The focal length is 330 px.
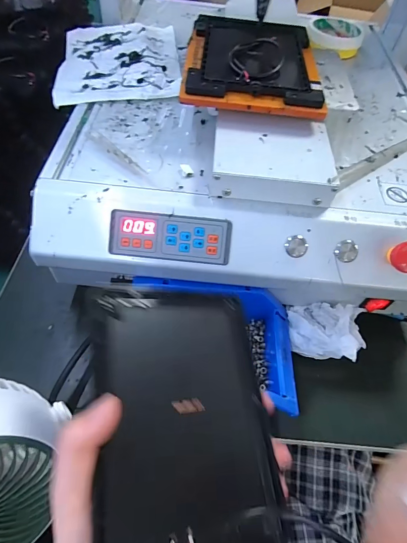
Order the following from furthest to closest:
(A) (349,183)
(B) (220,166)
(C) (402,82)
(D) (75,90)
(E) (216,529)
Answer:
(C) (402,82) → (D) (75,90) → (A) (349,183) → (B) (220,166) → (E) (216,529)

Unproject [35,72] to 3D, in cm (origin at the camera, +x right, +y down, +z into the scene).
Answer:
(-28.4, -33.7, 55.5)

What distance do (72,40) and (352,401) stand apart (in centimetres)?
64.8

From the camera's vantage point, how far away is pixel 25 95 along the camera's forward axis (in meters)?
0.504

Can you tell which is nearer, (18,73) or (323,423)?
(323,423)

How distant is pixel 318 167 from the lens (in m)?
0.318

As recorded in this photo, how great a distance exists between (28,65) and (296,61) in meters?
0.457

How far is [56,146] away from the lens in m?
0.352

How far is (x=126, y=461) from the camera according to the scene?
17.6 centimetres

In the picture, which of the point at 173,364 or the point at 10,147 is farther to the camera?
the point at 10,147

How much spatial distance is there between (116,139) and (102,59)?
191 millimetres

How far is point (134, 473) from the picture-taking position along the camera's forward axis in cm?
17.6

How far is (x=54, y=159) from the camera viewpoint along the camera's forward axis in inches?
13.39

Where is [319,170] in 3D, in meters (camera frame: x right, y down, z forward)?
(0.111, -0.097, 0.315)

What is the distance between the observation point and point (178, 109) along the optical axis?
40.6cm

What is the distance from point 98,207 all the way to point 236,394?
0.687 feet

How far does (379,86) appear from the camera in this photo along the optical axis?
0.486 meters

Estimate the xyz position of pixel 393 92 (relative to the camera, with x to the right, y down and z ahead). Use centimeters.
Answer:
(27.7, -26.0, 47.8)

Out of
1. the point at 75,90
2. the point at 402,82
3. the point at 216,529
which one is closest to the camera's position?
the point at 216,529

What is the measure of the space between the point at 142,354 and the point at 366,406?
11.73 inches

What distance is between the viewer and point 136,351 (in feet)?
0.694

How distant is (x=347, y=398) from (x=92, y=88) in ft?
1.619

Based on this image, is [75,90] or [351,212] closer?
[351,212]
